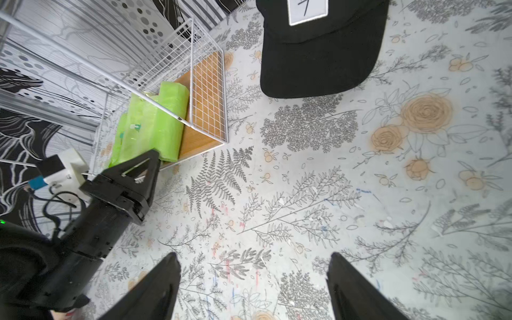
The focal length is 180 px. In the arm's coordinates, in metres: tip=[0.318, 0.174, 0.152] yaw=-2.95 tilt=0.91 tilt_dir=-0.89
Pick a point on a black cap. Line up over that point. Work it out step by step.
Black cap: pixel (319, 56)
Where the gripper would land: (316, 240)
Offset right in the image ≈ 0.030 m
Offset up in the image ≈ 0.212 m
Image right, in the arm's axes = (cos(yaw), sin(yaw)) = (cos(-2.95), sin(-2.95)) = (-0.982, -0.190)
Image up, in the arm's axes = (-sin(yaw), cos(yaw)) = (0.190, -0.982)
Move = offset right × image right + offset up × image up = 0.030 × (-0.982, -0.190) + 0.212 × (0.190, -0.982) = (0.011, -0.214) m
Goal = tip + move = (0.318, 0.174) + (0.011, -0.214) = (0.329, -0.040) m
Distance to move = √(0.011² + (-0.214)²) = 0.214 m
Already lined up (within 0.02 m)? 0.214 ≥ 0.02, so no
